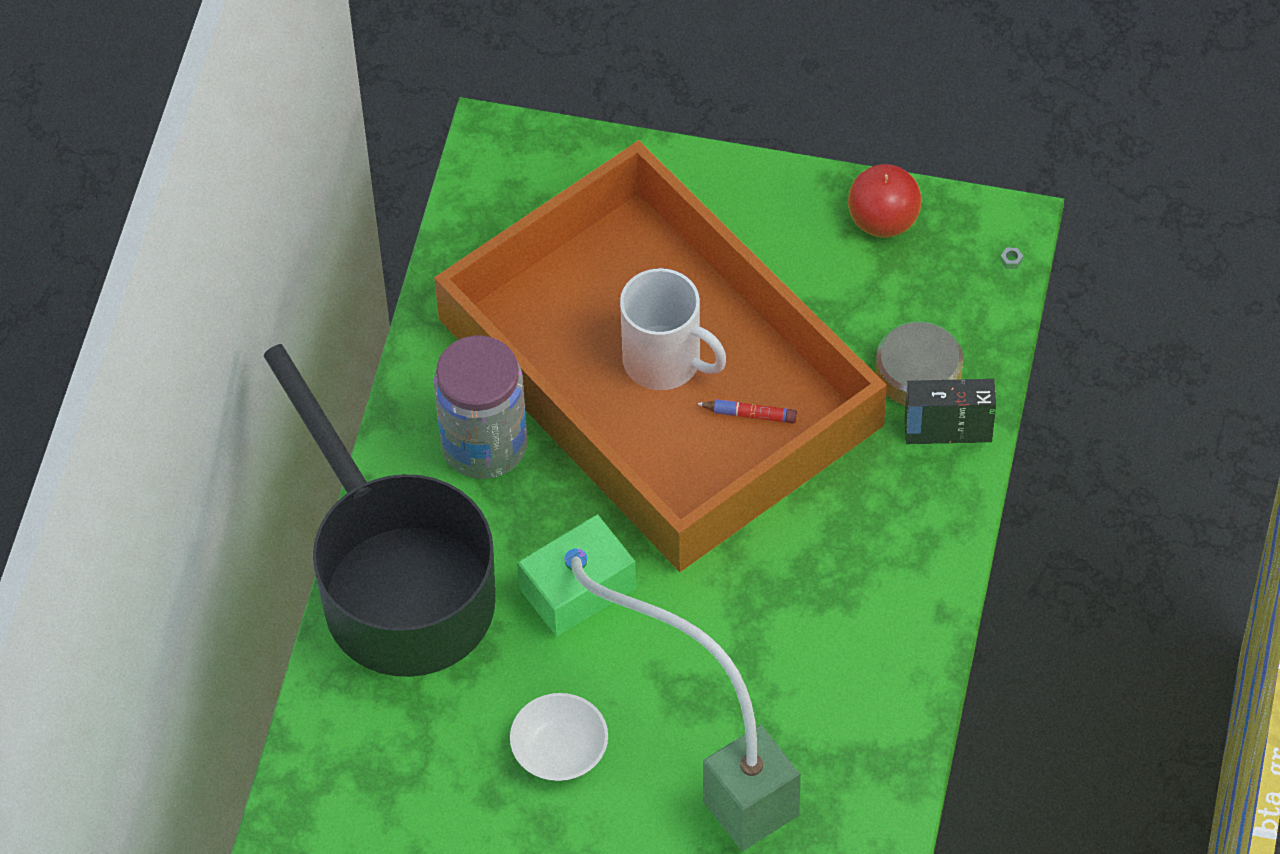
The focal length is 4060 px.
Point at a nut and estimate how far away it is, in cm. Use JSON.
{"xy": [1011, 253], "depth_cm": 408.9}
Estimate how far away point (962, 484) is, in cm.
395.3
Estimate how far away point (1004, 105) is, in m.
5.278
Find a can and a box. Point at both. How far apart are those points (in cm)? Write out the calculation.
Can: pixel (917, 357), depth ≈ 398.9 cm
Box: pixel (950, 411), depth ≈ 392.7 cm
Offset in the image plane ≈ 6.0 cm
Depth offset = 398.9 - 392.7 = 6.2 cm
Distance = √(offset in the image plane² + depth offset²) = √(6.0² + 6.2²) = 8.6 cm
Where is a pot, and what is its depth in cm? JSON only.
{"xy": [396, 557], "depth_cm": 391.6}
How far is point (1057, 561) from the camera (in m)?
4.916
